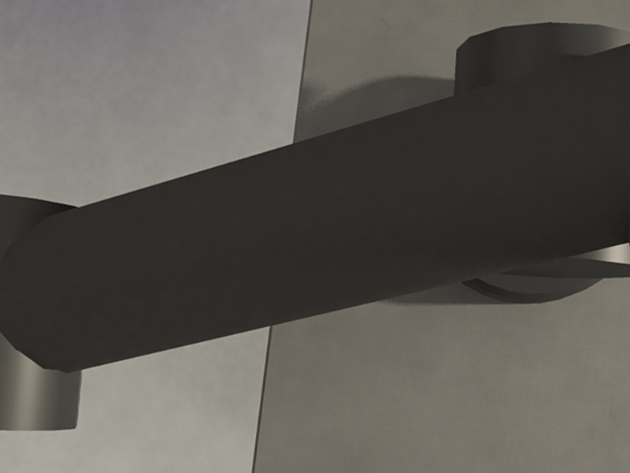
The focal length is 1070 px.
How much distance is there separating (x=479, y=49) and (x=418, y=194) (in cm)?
13.1

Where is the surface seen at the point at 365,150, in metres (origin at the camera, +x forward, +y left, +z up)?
(0.447, -0.021, 0.036)

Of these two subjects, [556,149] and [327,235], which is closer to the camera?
[556,149]

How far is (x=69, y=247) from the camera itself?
1.626ft

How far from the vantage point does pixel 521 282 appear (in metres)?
0.62

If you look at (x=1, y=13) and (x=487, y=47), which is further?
(x=1, y=13)

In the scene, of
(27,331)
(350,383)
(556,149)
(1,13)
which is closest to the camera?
(556,149)

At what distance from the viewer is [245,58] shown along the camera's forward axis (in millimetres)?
1549

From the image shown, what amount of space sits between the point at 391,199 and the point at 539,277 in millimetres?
209

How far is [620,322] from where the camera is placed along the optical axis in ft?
2.11

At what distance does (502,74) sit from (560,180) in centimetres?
11.8

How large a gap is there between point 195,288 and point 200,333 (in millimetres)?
30

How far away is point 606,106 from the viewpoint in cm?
40.6

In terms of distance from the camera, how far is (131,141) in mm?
1545

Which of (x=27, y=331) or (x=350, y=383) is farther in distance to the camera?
(x=350, y=383)

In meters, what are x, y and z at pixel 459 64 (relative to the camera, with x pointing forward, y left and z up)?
(0.552, -0.074, 0.089)

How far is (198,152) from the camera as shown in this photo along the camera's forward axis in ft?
5.04

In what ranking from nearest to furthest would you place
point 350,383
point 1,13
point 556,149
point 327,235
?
point 556,149 < point 327,235 < point 350,383 < point 1,13

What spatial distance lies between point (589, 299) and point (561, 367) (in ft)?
0.14

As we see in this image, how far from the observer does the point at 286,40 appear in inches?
60.95

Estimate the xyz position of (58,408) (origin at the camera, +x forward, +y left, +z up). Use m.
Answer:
(0.530, 0.127, -0.085)

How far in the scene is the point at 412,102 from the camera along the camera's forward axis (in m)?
0.67

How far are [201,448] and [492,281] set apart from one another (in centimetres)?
94.3
